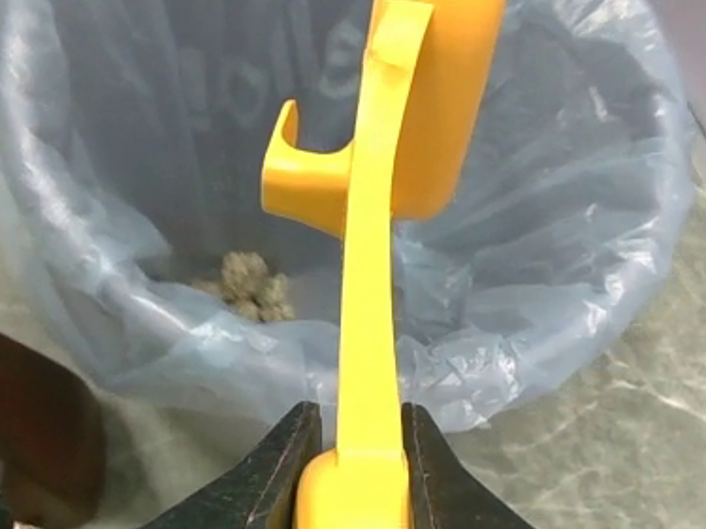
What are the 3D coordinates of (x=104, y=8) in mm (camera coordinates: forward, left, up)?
(291, 93, 96)

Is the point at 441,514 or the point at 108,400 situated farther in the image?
the point at 108,400

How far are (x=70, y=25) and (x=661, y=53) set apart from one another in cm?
22.5

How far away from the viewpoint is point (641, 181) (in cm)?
27.9

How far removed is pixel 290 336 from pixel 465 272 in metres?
0.127

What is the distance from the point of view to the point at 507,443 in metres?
0.504

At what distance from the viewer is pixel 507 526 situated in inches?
3.50

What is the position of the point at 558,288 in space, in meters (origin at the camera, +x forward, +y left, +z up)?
(0.260, -0.073, -0.009)

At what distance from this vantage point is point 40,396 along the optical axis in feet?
1.236

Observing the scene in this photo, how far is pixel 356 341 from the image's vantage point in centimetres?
12.6

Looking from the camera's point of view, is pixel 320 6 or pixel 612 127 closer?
pixel 612 127

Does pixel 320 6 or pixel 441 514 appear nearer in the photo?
pixel 441 514

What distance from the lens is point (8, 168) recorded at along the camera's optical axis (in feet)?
0.790

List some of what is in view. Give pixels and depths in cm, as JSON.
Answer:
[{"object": "bin", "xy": [145, 91], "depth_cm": 32.6}, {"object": "scoop", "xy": [418, 91], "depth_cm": 18.0}]

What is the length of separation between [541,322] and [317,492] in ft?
0.505

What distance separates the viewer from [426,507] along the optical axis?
96 millimetres

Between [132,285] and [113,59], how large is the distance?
0.388 ft

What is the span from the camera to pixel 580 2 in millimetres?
311
